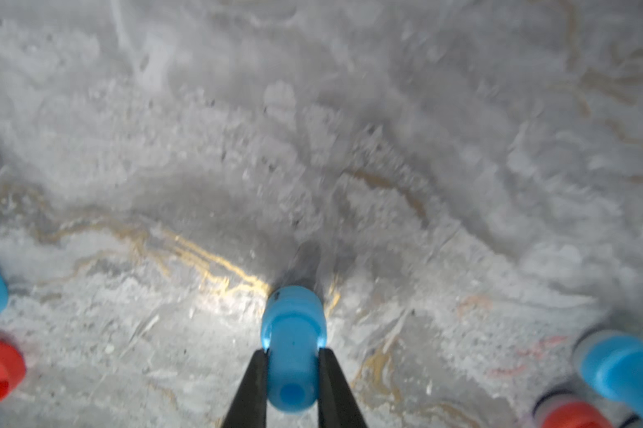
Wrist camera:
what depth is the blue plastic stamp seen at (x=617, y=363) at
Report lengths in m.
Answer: 0.107 m
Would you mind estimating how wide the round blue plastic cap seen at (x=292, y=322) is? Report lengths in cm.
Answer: 1.7 cm
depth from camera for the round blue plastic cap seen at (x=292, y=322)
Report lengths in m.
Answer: 0.097 m
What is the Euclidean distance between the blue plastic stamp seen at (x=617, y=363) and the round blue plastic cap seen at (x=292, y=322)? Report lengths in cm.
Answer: 12.7 cm
